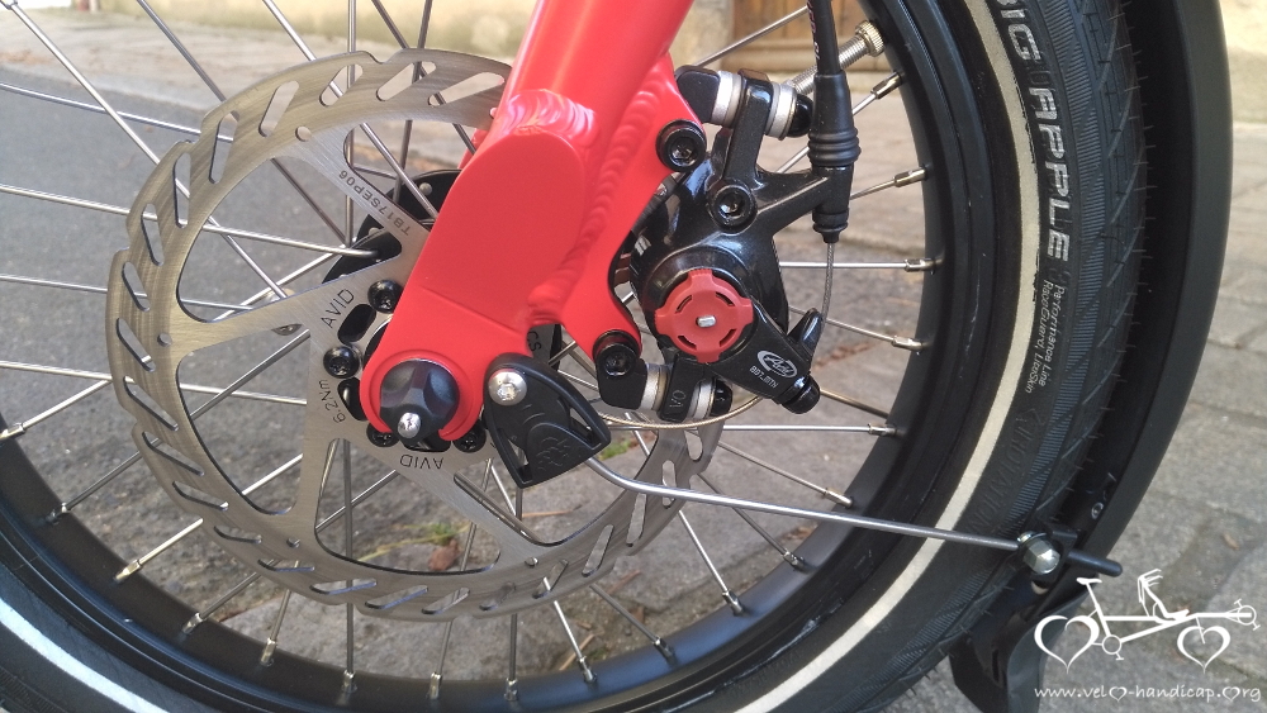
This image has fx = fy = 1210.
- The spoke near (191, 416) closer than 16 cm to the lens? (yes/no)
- No
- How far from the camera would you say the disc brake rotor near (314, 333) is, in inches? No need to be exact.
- 13 in
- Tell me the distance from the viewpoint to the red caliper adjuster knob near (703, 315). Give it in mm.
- 308 mm
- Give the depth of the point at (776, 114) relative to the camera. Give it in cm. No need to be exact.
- 31 cm
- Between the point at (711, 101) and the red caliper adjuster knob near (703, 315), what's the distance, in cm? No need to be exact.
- 5 cm
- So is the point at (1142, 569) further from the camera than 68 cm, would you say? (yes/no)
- No
